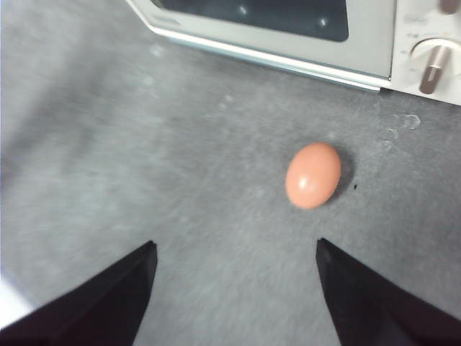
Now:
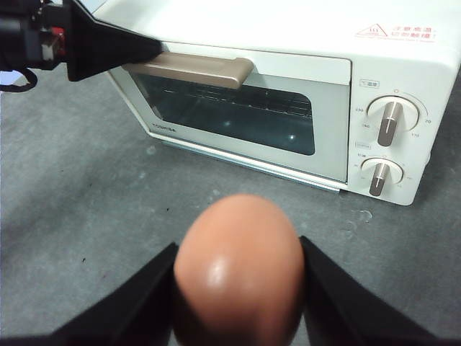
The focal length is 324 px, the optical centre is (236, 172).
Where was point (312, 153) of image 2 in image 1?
[346, 37]
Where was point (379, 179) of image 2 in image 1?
[434, 69]
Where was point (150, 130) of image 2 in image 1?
[151, 24]
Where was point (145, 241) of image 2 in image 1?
[152, 154]
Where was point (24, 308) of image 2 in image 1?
[40, 221]
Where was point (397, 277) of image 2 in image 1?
[443, 197]
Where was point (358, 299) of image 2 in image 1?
on the gripper
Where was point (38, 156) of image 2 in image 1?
[42, 63]
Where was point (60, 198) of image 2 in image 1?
[66, 109]
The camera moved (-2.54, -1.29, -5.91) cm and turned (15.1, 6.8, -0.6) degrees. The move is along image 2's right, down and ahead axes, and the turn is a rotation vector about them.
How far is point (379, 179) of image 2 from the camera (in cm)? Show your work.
Match in image 1: (434, 69)
Lens distortion: small
Corrected for the turn = (434, 69) rotated by (-15.1, -6.8, 0.6) degrees = (378, 163)
Disparity in y = 163 − 179 = -16 px
Pixels from centre = 163 − 172 = -9 px
Depth = (focal length × move down − pixels from centre × move ahead) / disparity = (324 × (-1.29) − (-9) × (-5.91)) / (-16) = (-417.96 − 53.19) / (-16) = -471.15 / (-16) = 29.4 cm
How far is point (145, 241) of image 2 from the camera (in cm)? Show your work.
Match in image 1: (152, 154)
Lens distortion: small
Corrected for the turn = (152, 154) rotated by (-15.1, -6.8, 0.6) degrees = (107, 240)
Disparity in x = 107 − 145 = -38 px
Pixels from centre = 107 − 236 = -129 px
Depth = (focal length × move right − pixels from centre × move ahead) / disparity = (324 × (-2.54) − (-129) × (-5.91)) / (-38) = (-822.96 − 762.39) / (-38) = -1585.35 / (-38) = 41.7 cm
